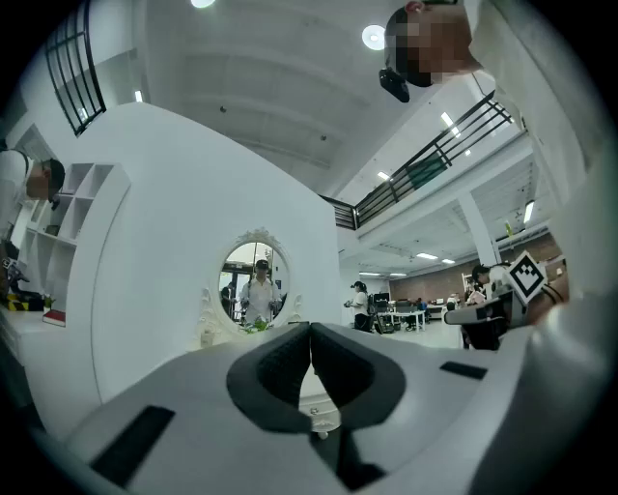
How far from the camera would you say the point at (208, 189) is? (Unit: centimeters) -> 101.1 cm, roughly.
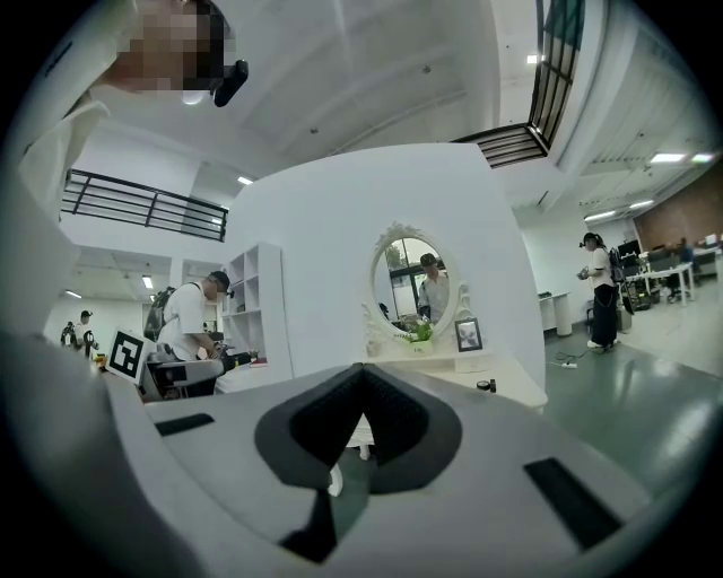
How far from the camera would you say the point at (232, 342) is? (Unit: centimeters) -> 167.8 cm, roughly.
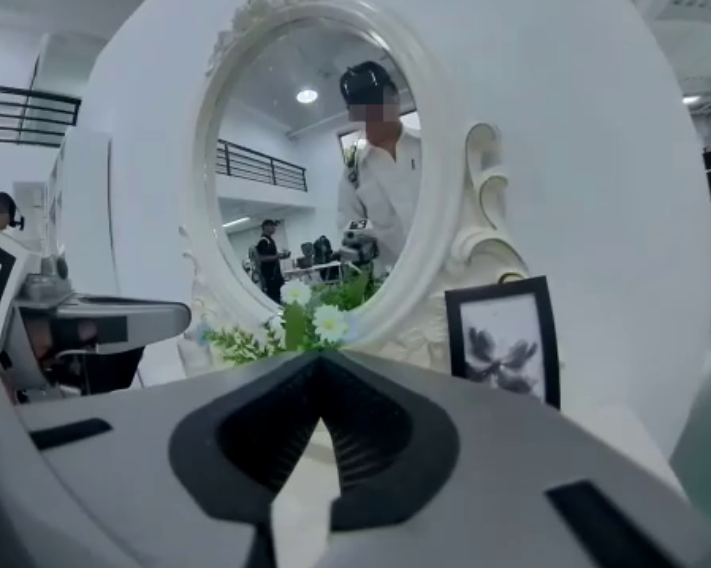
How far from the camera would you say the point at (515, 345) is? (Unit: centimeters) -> 24.5 cm, roughly.
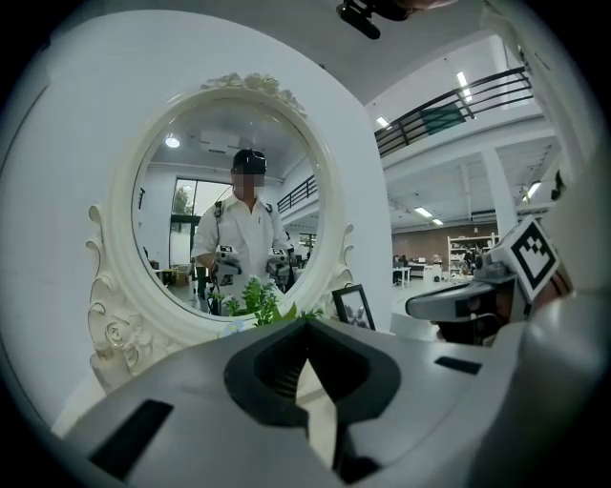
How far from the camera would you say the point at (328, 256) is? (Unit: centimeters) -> 37.9 cm, roughly.
